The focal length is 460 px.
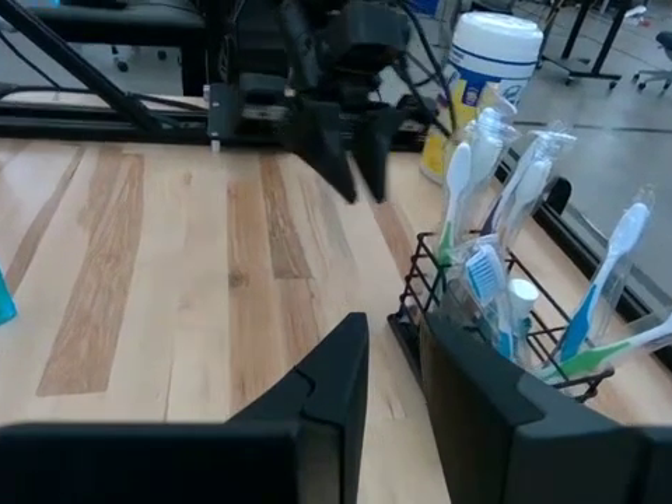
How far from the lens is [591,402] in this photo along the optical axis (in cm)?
37.7

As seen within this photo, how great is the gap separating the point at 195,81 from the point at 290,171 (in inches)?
21.57

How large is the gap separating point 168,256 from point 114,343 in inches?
4.48

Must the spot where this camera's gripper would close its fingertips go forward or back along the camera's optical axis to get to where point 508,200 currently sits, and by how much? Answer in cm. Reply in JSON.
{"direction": "forward", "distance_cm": 19.9}

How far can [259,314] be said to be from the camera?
0.412m

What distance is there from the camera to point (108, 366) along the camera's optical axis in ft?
1.150

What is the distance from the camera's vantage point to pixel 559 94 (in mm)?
4170

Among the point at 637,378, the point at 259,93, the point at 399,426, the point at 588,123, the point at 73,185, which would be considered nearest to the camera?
the point at 399,426

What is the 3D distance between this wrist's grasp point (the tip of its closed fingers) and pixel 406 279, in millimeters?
277

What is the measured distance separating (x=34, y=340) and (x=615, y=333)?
526mm

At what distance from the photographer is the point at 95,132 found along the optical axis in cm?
61.8

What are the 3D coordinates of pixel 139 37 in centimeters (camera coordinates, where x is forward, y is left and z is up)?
(93.3, 39.8, 43.6)

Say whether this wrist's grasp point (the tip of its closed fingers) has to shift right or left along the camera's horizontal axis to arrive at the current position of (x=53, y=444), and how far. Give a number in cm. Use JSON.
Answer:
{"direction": "left", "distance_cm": 3.6}

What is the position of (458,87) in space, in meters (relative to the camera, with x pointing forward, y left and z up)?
(0.568, -0.155, 0.207)

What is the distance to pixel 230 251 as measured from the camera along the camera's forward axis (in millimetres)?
476

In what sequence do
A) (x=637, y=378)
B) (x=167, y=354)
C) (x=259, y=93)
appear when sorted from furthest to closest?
(x=259, y=93) → (x=637, y=378) → (x=167, y=354)

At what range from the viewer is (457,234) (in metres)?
0.317

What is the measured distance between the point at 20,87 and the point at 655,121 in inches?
183.23

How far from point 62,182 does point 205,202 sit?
16.5cm

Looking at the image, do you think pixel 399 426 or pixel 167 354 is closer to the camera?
pixel 399 426

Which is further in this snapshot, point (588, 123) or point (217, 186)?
point (588, 123)

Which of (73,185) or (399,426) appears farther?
(73,185)

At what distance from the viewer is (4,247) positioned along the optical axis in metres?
0.440

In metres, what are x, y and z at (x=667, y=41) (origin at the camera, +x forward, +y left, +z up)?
(4.736, -3.569, 2.270)

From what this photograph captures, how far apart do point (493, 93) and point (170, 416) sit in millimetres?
492

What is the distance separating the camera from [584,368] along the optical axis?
260 mm

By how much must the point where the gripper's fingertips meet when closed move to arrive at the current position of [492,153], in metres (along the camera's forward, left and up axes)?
(0.185, -0.088, 0.083)
